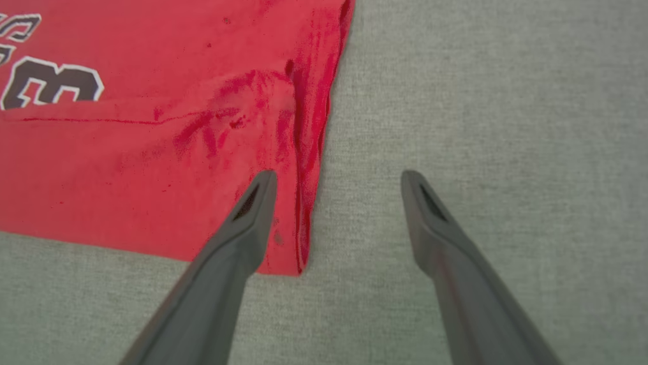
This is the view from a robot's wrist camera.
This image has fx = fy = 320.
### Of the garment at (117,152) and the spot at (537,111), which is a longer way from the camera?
That's the garment at (117,152).

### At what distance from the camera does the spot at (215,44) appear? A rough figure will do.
The depth is 19 cm.

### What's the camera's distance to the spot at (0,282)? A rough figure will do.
It's roughly 18 cm from the lens.

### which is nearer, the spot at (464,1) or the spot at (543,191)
The spot at (543,191) is nearer the lens.

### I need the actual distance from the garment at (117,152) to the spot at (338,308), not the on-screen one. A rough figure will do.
Estimated: 15 cm.

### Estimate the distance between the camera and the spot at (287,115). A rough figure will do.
About 16 cm.

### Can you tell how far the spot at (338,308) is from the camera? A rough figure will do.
I'd estimate 15 cm.

